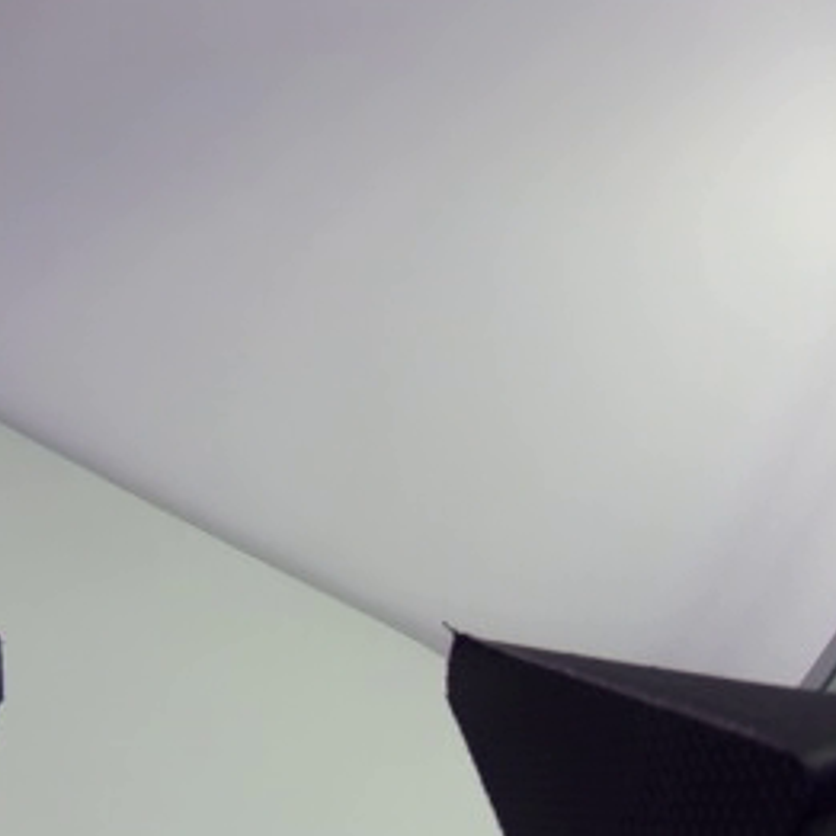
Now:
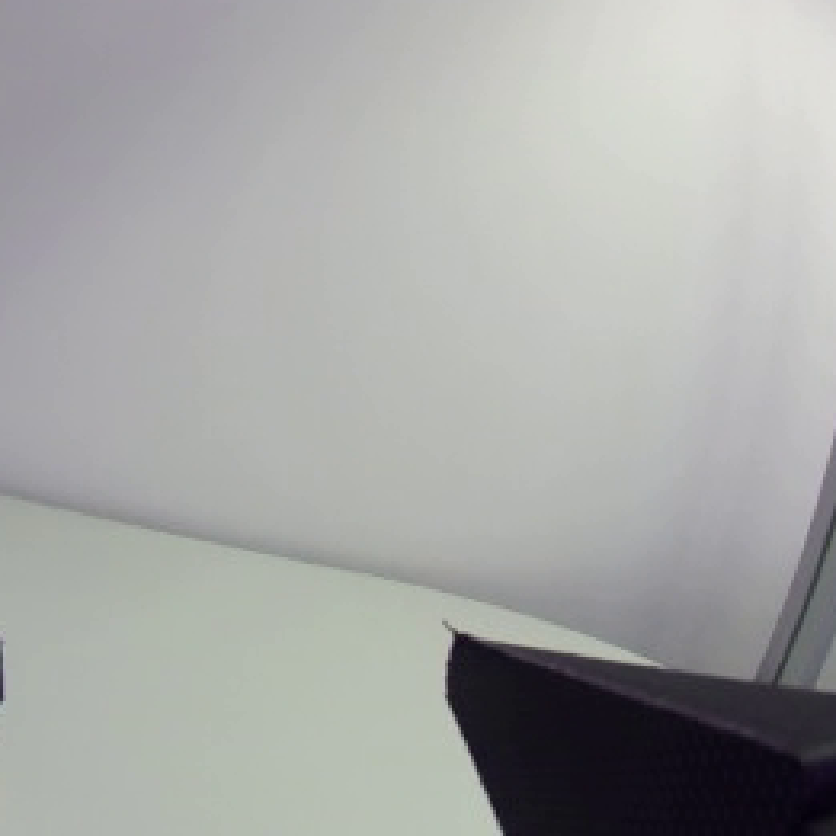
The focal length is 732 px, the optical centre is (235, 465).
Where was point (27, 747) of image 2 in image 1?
[9, 750]
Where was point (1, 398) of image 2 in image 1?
[53, 344]
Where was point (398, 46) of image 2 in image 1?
[541, 104]
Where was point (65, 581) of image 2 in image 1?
[75, 560]
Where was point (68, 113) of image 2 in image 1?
[189, 78]
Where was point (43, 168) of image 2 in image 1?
[149, 127]
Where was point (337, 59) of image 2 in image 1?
[476, 99]
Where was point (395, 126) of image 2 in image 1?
[514, 185]
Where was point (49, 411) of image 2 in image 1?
[98, 370]
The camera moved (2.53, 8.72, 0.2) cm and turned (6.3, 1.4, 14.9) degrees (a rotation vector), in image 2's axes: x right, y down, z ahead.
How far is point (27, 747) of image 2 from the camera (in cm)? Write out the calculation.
In image 1: (9, 750)
Lens distortion: too large to triangulate
Depth by eye ≈ 37.2 cm
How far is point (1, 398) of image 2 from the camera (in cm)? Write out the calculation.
In image 1: (53, 344)
Lens distortion: too large to triangulate
Depth by eye ≈ 80.0 cm
